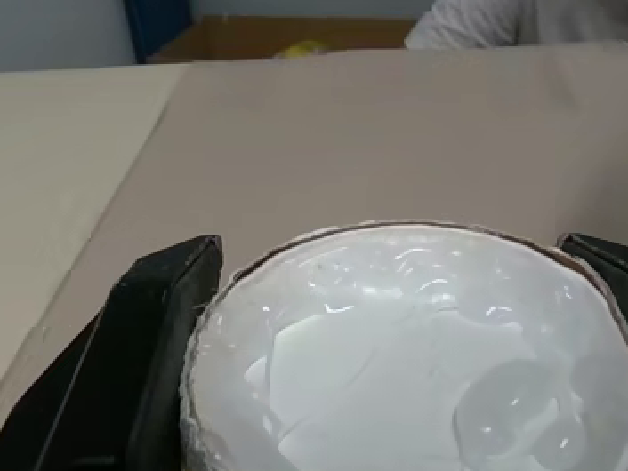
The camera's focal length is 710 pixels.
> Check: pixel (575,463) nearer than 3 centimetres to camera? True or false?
false
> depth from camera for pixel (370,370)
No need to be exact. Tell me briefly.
The distance from the camera to pixel (370,370) is 7 centimetres.
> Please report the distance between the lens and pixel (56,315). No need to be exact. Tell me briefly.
Pixel (56,315) is at a depth of 37 centimetres.
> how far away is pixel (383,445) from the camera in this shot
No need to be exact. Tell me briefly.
The range from the camera to pixel (383,445) is 6 centimetres.
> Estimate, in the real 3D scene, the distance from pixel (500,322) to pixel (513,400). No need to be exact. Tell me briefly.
The 3D distance between pixel (500,322) and pixel (513,400) comes to 1 centimetre.
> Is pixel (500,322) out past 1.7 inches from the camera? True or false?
true
